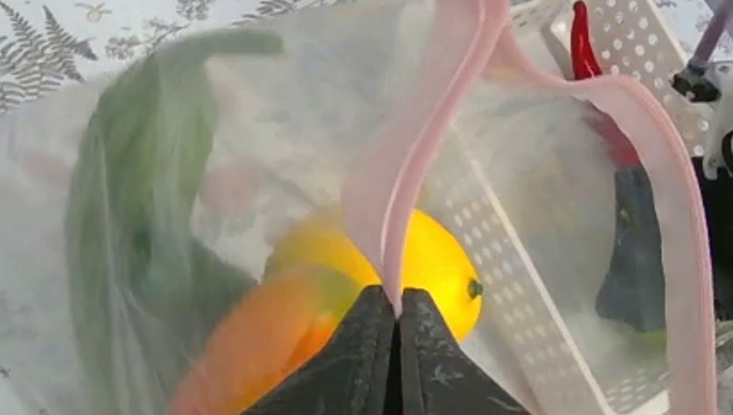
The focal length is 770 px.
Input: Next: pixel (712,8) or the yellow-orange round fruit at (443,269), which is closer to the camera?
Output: That would be the yellow-orange round fruit at (443,269).
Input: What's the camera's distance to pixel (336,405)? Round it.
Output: It's 9 cm away.
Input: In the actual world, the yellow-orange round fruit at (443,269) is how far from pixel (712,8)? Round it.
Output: Around 65 cm, point to point.
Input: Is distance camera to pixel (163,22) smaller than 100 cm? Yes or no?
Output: Yes.
